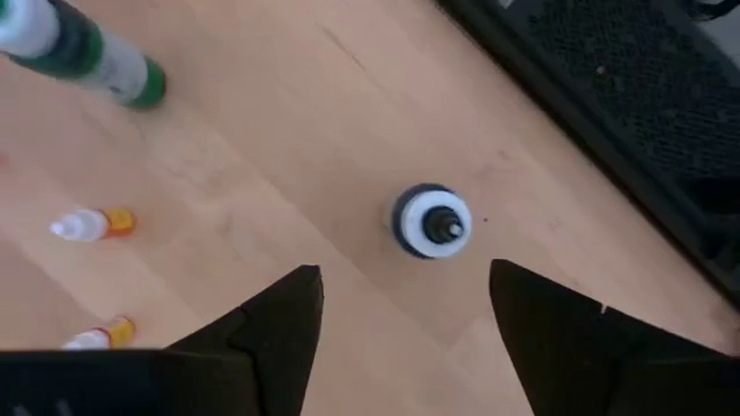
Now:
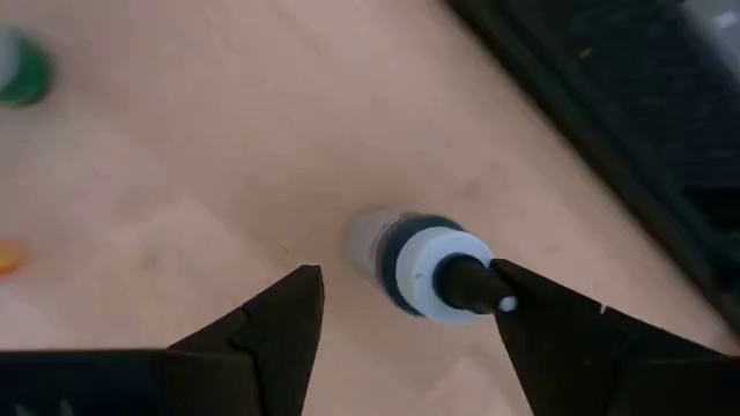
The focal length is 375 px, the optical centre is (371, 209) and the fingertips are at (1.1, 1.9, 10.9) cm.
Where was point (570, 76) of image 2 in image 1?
[570, 84]
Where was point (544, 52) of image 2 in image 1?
[542, 65]
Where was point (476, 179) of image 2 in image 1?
[488, 166]
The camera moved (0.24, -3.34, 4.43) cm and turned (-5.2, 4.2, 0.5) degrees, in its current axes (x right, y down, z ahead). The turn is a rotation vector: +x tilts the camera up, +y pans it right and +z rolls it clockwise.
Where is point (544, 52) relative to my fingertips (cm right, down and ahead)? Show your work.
Match in image 1: (542, 65)
Lens distortion: small
Without the rotation = (542, 65) rotated by (5.2, -4.2, -0.5) degrees = (514, 28)
Parallax in x = 514 - 544 = -30 px
Pixels from centre = 514 - 371 = 143 px
Depth = (focal length * move right - pixels from centre * move ahead) / parallax = (375 * 0.24 - 143 * 4.43) / (-30) = (90 - 633.49) / (-30) = -543.49 / (-30) = 18.1 cm
Right of the camera = (x - centre x) * depth / focal length = (544 - 371) * 18.1 / 375 = 8.4 cm
Down from the camera = (y - centre y) * depth / focal length = (52 - 209) * 18.1 / 375 = -7.6 cm
Offset = (right, down, depth) - fingertips = (8.4, -7.6, 18.1) - (1.1, 1.9, 10.9) = (7.3, -9.5, 7.2) cm
Between the fingers? no
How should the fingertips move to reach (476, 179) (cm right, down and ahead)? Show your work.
Match in image 1: (488, 166)
Lens distortion: small
Without the rotation = (488, 166) rotated by (5.2, -4.2, -0.5) degrees = (459, 131)
Parallax in y = 131 - 179 = -48 px
Pixels from centre = 131 - 209 = -78 px
Depth = (focal length * move down - pixels from centre * move ahead) / parallax = (375 * (-3.34) - (-78) * 4.43) / (-48) = (-1252.5 - (-345.54)) / (-48) = -906.96 / (-48) = 18.9 cm
Right of the camera = (x - centre x) * depth / focal length = (476 - 371) * 18.9 / 375 = 5.3 cm
Down from the camera = (y - centre y) * depth / focal length = (179 - 209) * 18.9 / 375 = -1.5 cm
Offset = (right, down, depth) - fingertips = (5.3, -1.5, 18.9) - (1.1, 1.9, 10.9) = (4.2, -3.4, 8.0) cm
Between the fingers? no
